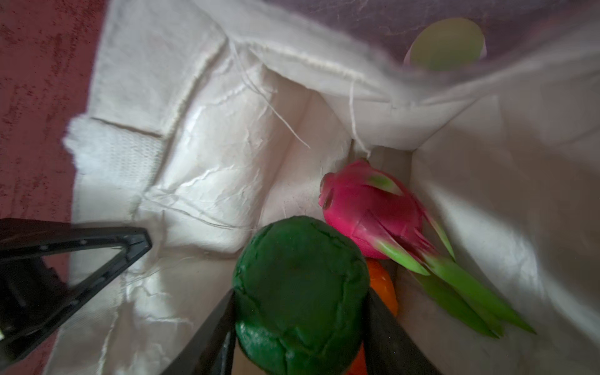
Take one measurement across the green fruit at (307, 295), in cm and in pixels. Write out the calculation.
Actual size ~ 5.2 cm
Edge pixels: (234, 295), (366, 295)
Apparent size = 366 - 234 = 132 px
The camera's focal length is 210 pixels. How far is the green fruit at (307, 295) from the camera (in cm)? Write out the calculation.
Depth = focal length * actual size / apparent size = 210 * 5.2 / 132 = 8.3 cm
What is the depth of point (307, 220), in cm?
10.0
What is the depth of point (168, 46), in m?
0.07
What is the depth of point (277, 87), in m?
0.11
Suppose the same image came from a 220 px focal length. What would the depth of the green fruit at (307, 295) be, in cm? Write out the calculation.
Depth = focal length * actual size / apparent size = 220 * 5.2 / 132 = 8.7 cm
